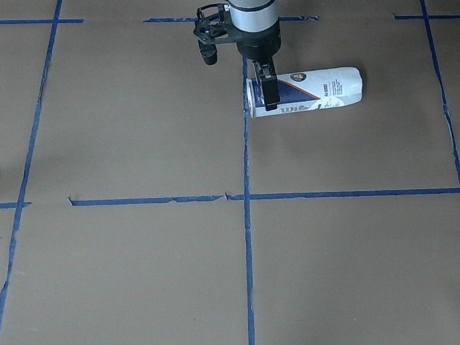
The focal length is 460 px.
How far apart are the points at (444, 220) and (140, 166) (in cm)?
56.3
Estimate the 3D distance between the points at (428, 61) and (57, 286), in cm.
82.0
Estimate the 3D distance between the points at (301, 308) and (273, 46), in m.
0.43
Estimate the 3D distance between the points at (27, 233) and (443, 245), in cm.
72.1
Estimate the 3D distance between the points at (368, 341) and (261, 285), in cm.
19.4
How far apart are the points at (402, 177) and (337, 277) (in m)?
0.22
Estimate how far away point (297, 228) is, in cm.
81.2
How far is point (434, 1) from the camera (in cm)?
103.7
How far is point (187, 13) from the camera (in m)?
1.00
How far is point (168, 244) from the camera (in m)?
0.79
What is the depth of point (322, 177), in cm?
85.6
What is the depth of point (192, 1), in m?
1.01
